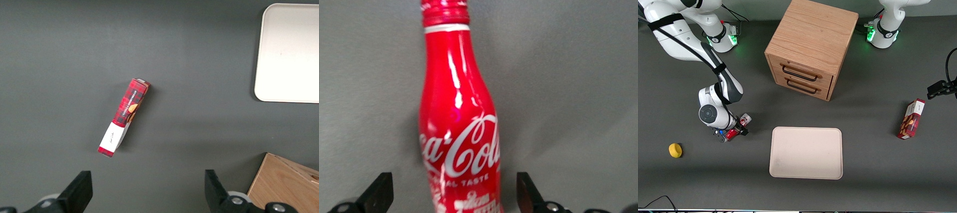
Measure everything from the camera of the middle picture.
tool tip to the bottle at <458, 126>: 5.9 centimetres
